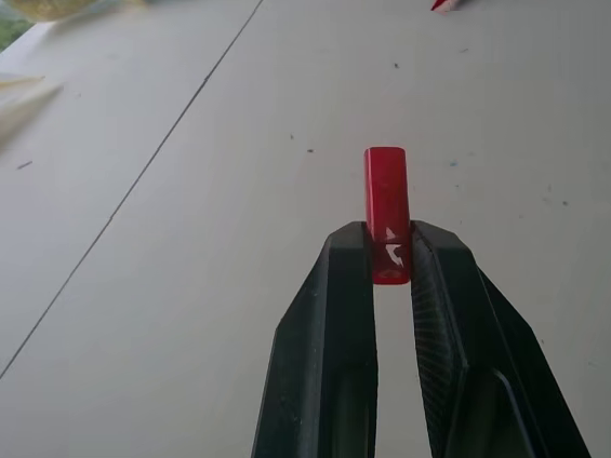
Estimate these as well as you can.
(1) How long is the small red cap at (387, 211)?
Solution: It's about 0.034 m long.
